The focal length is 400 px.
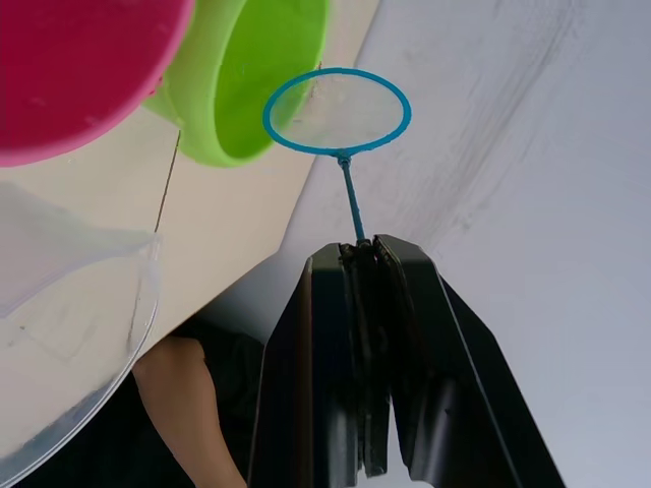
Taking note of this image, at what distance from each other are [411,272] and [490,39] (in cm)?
57.8

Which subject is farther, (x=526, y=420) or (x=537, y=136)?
(x=537, y=136)

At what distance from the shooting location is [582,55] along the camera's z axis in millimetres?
503

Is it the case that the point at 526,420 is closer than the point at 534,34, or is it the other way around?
the point at 526,420

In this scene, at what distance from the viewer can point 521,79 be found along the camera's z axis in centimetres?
53.5

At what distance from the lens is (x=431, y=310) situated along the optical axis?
64mm

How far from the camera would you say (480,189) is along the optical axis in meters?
0.598

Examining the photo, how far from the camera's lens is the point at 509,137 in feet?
1.846

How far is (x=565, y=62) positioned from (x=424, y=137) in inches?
7.86

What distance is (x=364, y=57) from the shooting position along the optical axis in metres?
0.598

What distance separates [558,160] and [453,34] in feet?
0.745

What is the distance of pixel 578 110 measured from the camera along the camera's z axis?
0.521 meters

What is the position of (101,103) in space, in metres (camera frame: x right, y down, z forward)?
(-0.076, -0.047, 0.134)

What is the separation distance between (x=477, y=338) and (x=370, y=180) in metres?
0.600

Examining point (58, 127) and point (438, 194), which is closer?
point (58, 127)

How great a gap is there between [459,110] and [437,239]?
199mm

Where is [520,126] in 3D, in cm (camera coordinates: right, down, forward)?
(27.0, -15.9, 55.3)

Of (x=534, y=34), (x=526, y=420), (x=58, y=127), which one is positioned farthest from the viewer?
(x=534, y=34)

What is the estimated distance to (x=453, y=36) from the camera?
547mm

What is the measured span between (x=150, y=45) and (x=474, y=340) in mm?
146

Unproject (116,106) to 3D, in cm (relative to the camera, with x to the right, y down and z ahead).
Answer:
(-7.2, -4.6, 13.5)

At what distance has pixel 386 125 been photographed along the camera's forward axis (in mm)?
206

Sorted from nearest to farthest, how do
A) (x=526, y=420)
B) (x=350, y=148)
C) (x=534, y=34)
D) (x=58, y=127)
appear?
(x=526, y=420) → (x=58, y=127) → (x=350, y=148) → (x=534, y=34)
